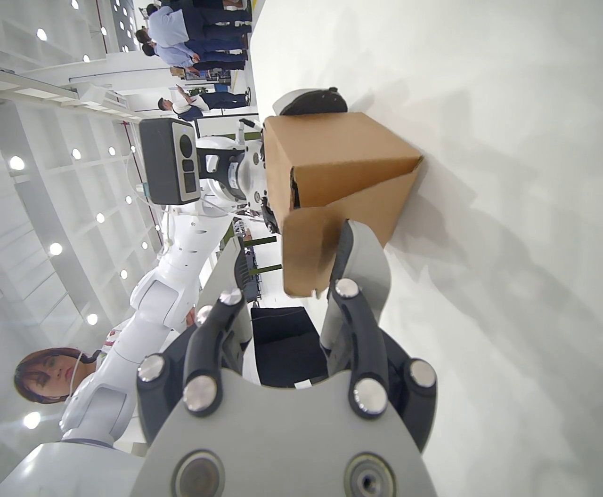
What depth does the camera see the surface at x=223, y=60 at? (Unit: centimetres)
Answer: 265
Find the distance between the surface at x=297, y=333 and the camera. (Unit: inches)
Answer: 32
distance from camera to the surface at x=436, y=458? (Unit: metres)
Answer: 0.17
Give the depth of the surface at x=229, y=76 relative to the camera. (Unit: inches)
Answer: 149
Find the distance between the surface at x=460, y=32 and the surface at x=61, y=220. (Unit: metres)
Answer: 6.06
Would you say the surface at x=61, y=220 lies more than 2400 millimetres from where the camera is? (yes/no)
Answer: yes
